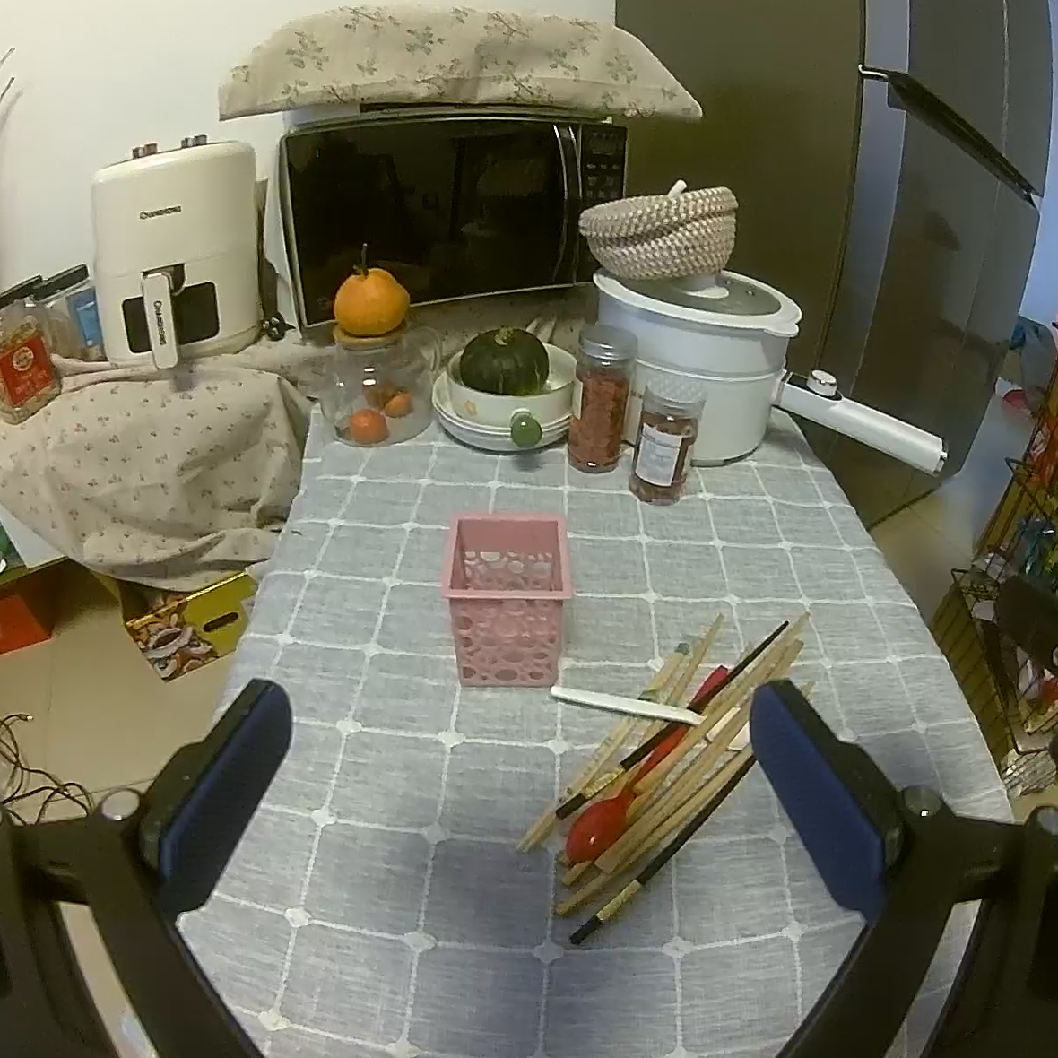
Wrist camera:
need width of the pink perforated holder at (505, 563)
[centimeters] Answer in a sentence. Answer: The real-world width of the pink perforated holder at (505, 563) is close to 6.8 cm.
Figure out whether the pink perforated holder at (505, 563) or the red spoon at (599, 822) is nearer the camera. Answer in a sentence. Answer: Of the red spoon at (599, 822) and the pink perforated holder at (505, 563), the one in front from the camera's view is the red spoon.
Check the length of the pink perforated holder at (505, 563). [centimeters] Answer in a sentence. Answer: A ruler laid along the pink perforated holder at (505, 563) would read about 11.8 cm.
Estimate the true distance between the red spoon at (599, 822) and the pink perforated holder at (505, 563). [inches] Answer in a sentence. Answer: The straight-line distance between the red spoon at (599, 822) and the pink perforated holder at (505, 563) is 7.4 in.
